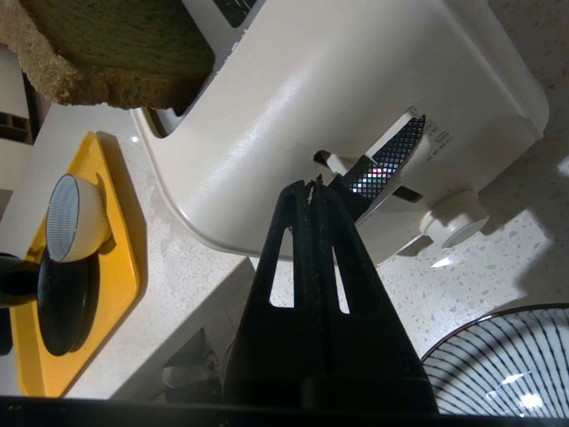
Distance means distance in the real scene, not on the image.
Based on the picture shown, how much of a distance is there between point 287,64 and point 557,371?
0.641 feet

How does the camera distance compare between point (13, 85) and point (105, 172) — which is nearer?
point (105, 172)

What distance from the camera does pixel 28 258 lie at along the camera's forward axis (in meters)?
0.658

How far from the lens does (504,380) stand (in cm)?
20.3

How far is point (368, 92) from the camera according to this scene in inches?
4.49

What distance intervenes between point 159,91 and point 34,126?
94.81 inches

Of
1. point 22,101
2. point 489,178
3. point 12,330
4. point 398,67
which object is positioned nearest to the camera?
point 398,67

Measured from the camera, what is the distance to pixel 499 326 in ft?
0.632

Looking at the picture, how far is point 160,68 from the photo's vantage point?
141 mm

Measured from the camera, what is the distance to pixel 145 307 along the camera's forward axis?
42.9 cm

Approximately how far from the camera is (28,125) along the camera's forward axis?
2.061 m

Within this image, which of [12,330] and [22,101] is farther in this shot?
[22,101]

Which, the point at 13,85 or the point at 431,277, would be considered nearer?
the point at 431,277

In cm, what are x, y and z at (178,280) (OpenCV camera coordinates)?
(-11.0, 6.9, 39.5)

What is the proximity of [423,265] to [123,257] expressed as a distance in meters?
0.339

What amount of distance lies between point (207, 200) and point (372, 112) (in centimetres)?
6.2

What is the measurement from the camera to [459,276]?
229mm

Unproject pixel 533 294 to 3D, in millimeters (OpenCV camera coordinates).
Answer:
(132, 43, 206)

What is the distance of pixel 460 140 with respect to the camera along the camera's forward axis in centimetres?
16.0

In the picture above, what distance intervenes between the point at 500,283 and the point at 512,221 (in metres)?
0.035

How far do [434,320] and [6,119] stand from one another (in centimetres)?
242.1

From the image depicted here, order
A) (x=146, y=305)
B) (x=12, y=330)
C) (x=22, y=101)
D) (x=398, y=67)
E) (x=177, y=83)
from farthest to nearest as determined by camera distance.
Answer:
1. (x=22, y=101)
2. (x=12, y=330)
3. (x=146, y=305)
4. (x=177, y=83)
5. (x=398, y=67)

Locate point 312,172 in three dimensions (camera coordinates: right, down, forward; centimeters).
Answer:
(0.9, -1.4, 13.1)
